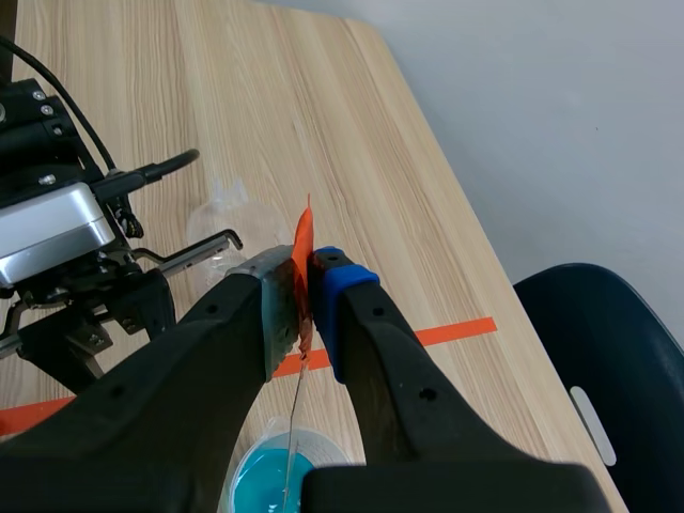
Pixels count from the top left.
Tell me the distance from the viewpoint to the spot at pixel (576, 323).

60.3 centimetres

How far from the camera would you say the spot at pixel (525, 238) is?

115.1 centimetres

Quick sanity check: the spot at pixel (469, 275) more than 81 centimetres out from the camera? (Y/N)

N

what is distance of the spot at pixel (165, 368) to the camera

6.8 centimetres

